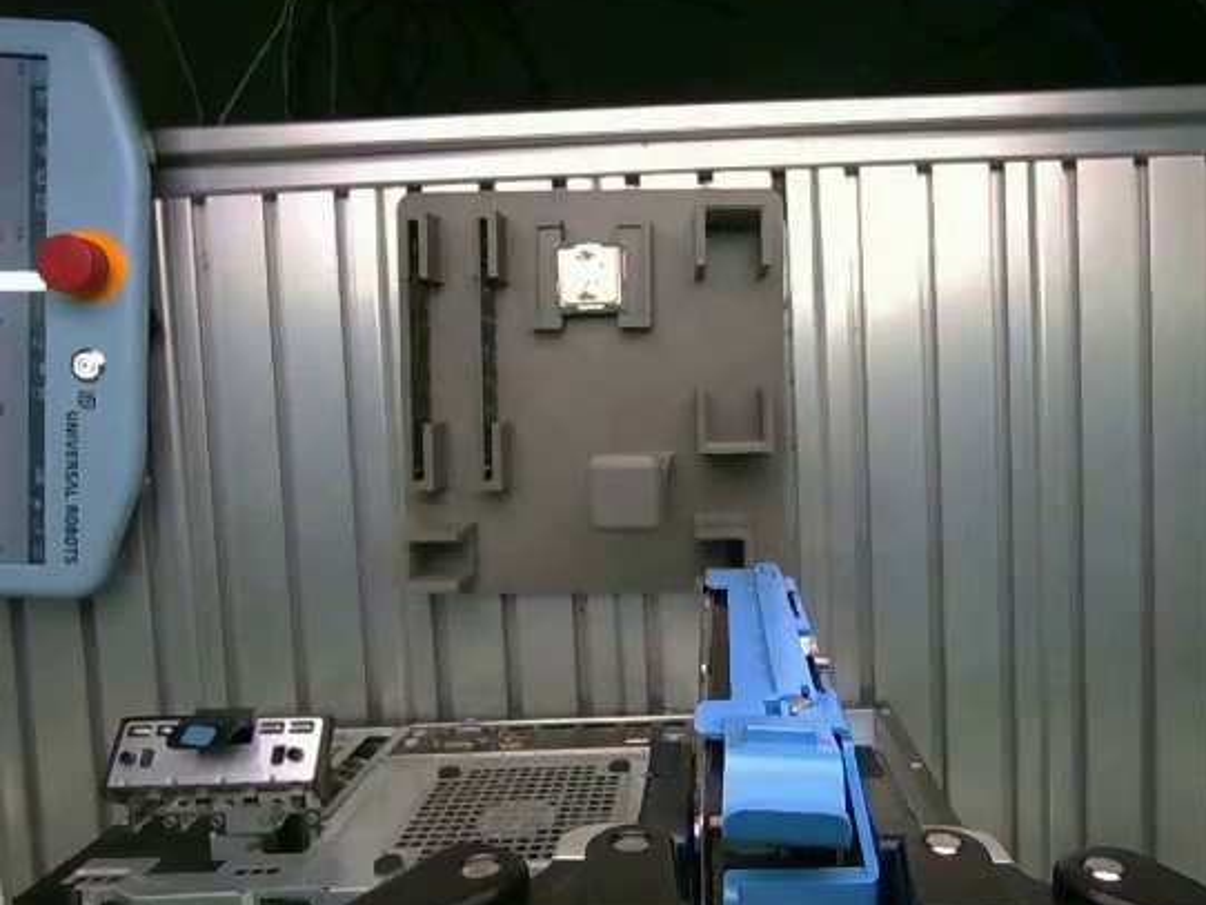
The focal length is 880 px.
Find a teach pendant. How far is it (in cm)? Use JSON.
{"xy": [67, 323], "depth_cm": 44.4}
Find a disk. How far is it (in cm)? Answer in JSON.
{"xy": [768, 677], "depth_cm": 17.0}
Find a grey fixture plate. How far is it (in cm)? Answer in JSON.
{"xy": [590, 390], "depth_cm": 47.4}
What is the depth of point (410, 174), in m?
0.475
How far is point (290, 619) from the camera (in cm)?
48.9
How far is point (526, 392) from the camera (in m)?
0.473
